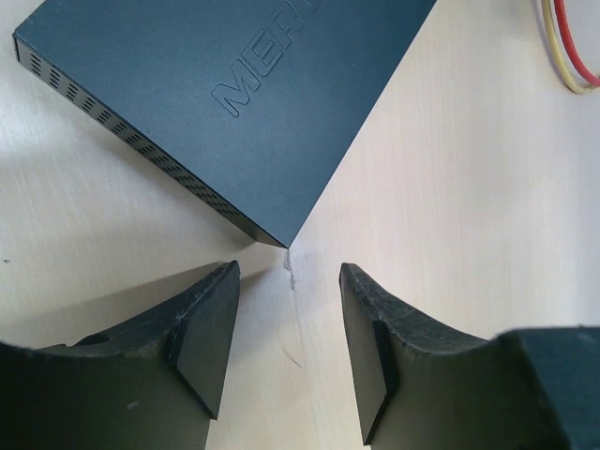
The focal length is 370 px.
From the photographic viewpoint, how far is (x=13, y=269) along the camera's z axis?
4.30 inches

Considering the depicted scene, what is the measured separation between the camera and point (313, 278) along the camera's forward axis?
0.177m

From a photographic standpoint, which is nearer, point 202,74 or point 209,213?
point 202,74

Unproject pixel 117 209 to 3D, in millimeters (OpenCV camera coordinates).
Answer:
(-63, -7, 124)

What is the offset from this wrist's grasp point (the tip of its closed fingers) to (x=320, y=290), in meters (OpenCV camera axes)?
(0.014, 0.013, 0.031)

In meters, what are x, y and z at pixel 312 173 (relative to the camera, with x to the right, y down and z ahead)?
(0.004, -0.022, 0.141)

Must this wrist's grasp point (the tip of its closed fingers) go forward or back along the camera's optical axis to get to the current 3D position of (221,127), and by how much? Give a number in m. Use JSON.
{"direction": "back", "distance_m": 0.031}

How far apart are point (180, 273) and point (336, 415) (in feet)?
0.389

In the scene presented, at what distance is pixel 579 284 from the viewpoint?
39.6 cm

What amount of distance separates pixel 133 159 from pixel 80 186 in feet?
0.062

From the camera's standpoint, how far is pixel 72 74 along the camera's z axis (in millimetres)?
93

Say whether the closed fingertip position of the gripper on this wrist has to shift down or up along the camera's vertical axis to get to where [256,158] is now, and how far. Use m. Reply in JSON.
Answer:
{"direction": "up", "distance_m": 0.041}

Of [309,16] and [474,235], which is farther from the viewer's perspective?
[474,235]

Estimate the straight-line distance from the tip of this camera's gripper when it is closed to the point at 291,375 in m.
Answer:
0.059

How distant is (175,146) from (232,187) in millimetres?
22

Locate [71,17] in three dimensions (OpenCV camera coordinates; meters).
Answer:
(-0.059, -0.054, 0.092)

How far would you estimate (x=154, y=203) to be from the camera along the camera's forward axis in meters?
0.131

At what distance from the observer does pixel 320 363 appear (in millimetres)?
185

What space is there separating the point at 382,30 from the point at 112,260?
0.463 ft

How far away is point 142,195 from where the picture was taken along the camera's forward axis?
12.9 cm

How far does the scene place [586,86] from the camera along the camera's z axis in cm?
35.2

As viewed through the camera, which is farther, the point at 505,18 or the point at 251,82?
the point at 505,18

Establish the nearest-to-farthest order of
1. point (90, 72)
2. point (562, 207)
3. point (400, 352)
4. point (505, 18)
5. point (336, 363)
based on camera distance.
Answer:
point (400, 352), point (90, 72), point (336, 363), point (505, 18), point (562, 207)

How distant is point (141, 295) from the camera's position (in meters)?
0.132

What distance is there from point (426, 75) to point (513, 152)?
119mm

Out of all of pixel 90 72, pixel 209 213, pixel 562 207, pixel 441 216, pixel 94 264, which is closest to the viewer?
pixel 90 72

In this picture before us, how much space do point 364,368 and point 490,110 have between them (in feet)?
0.767
